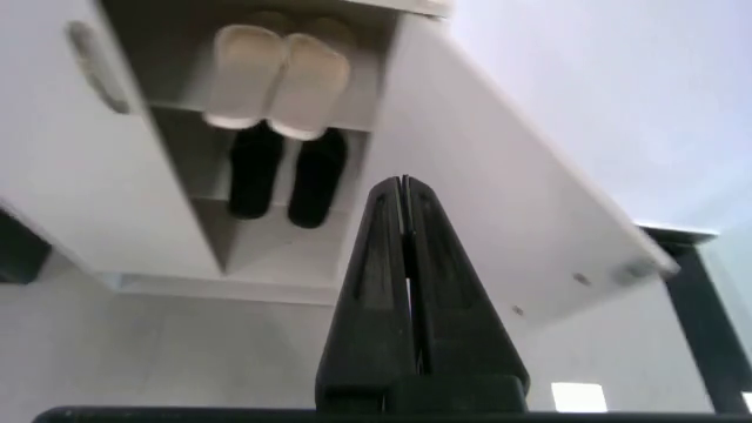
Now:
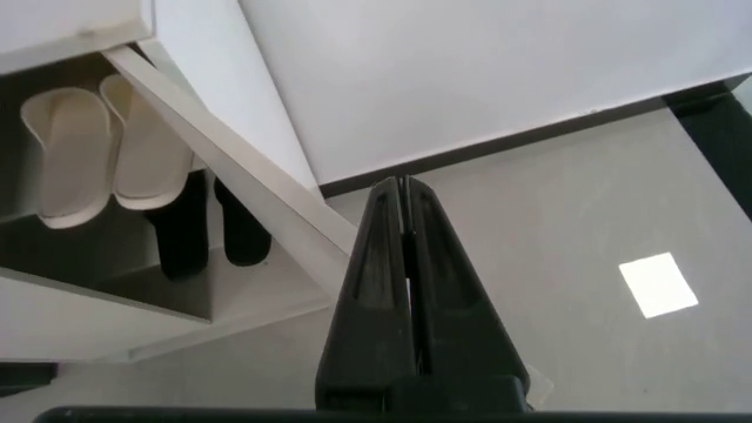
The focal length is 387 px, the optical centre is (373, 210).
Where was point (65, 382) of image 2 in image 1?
[43, 290]
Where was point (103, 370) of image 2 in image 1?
[88, 290]
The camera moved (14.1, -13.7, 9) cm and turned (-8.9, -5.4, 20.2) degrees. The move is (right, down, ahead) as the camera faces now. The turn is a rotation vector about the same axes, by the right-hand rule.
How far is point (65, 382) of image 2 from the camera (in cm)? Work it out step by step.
Match in image 1: (43, 290)
Lens distortion: small
Corrected for the turn = (43, 290) rotated by (8.9, 5.4, -20.2) degrees = (144, 318)
Shift in x = 144 - 65 = 79 px
Pixels from centre = 144 - 373 = -229 px
Depth = (focal length · move right - pixels from centre · move ahead) / shift = (387 · 14.1 - (-229) · 9) / 79 = (5456.7 - (-2061)) / 79 = 7517.7 / 79 = 95.2 cm
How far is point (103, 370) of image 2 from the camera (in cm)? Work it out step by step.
Match in image 1: (88, 290)
Lens distortion: small
Corrected for the turn = (88, 290) rotated by (8.9, 5.4, -20.2) degrees = (179, 306)
Shift in x = 179 - 103 = 76 px
Pixels from centre = 179 - 373 = -194 px
Depth = (focal length · move right - pixels from centre · move ahead) / shift = (387 · 14.1 - (-194) · 9) / 76 = (5456.7 - (-1746)) / 76 = 7202.7 / 76 = 94.8 cm
